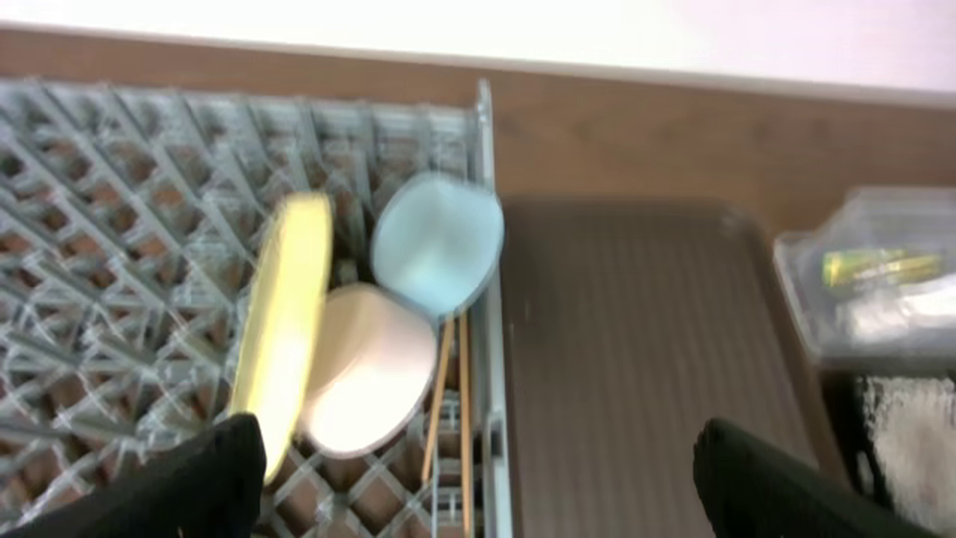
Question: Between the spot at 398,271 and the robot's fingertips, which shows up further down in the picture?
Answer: the robot's fingertips

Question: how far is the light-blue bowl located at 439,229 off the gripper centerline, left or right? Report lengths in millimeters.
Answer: left 29 millimeters

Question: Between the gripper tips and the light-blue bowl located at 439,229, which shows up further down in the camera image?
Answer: the gripper tips

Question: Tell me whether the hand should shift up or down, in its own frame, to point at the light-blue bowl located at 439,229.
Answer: down

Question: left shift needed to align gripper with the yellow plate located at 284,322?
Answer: yes

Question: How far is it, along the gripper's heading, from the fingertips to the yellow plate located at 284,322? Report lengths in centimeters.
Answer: about 12.9 centimeters

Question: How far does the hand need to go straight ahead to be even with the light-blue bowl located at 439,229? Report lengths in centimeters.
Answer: about 24.9 centimeters

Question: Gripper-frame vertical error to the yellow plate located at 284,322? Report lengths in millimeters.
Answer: down 54 millimeters

